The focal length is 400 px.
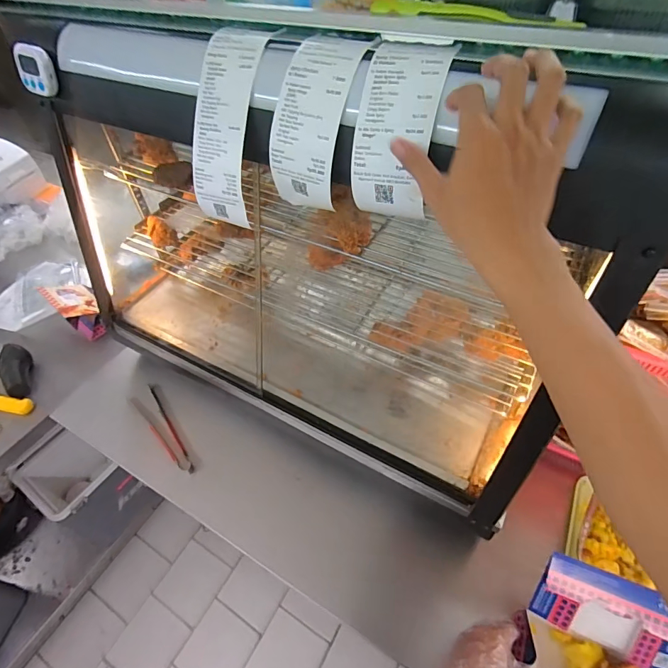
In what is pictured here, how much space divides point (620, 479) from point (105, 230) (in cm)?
139.8

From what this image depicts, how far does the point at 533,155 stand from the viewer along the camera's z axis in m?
0.286

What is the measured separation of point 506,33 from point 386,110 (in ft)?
0.446

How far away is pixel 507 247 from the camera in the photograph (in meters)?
0.287

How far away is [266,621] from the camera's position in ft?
4.509

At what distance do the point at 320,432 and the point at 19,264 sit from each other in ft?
4.406

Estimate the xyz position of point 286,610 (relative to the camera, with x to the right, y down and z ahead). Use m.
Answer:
(-0.164, 0.961, 1.383)

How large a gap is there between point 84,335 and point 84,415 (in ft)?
0.763

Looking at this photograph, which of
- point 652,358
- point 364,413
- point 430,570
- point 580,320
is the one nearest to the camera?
point 580,320

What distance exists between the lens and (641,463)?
253 millimetres

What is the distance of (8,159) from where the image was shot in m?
1.445

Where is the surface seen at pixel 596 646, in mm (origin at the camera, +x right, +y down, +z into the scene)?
(367, 438, 559)

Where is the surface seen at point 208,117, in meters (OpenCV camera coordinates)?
(-0.152, -0.263, 0.483)

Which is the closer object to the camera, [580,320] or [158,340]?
[580,320]

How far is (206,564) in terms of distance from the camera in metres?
1.503

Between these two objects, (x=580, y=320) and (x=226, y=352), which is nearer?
(x=580, y=320)

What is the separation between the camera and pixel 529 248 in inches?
11.08

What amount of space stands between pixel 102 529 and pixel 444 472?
4.346ft

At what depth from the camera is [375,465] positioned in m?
0.655

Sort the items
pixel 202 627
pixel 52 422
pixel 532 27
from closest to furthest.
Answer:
pixel 532 27
pixel 52 422
pixel 202 627

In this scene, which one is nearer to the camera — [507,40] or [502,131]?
[502,131]

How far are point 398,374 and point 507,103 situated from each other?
53.2 centimetres

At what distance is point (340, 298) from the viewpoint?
91.0 cm
